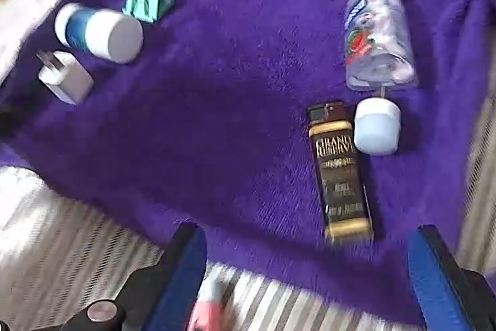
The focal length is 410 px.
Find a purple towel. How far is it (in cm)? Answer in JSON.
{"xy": [198, 132], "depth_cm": 24.0}
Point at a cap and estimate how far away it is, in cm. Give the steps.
Pixel: (375, 114)
Opposite edges: (375, 155), (378, 96)
Apparent span = √((378 - 375)² + (155 - 96)²) = 59 px
True span ≈ 3.0 cm
Depth = focal length × true span / apparent span = 410 × 3.0 / 59 = 20.8 cm
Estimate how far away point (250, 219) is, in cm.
20.6
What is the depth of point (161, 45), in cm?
28.4
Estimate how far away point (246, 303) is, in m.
0.19
